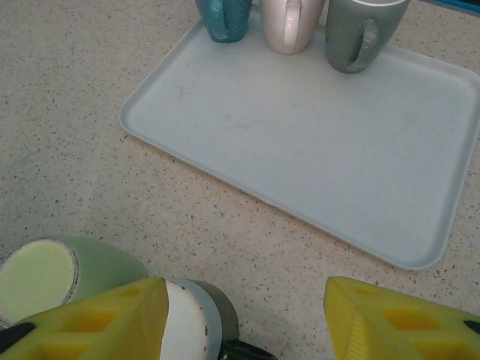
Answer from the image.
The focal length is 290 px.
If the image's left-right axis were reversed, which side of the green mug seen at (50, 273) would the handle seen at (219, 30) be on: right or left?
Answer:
left
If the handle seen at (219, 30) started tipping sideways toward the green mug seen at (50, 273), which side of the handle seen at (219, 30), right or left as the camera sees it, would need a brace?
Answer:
left
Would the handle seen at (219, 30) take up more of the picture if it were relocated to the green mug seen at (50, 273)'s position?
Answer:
yes
